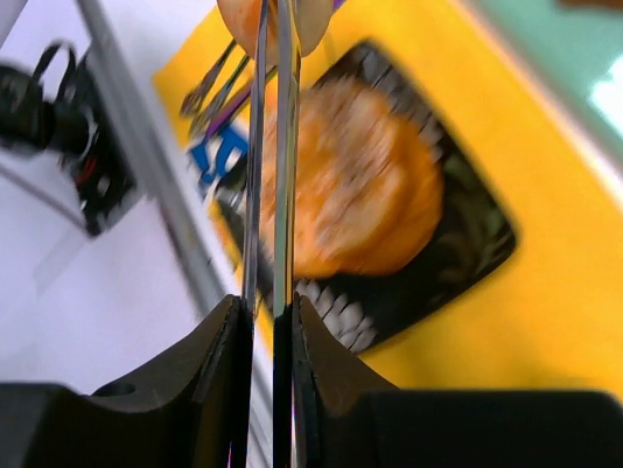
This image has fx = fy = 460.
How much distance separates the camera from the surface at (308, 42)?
~17.5 cm

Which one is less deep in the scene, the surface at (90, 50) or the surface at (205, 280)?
the surface at (205, 280)

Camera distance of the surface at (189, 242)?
~46.0 cm

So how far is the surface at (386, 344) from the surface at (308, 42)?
~22.7 cm

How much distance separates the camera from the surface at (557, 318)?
~27.8 cm

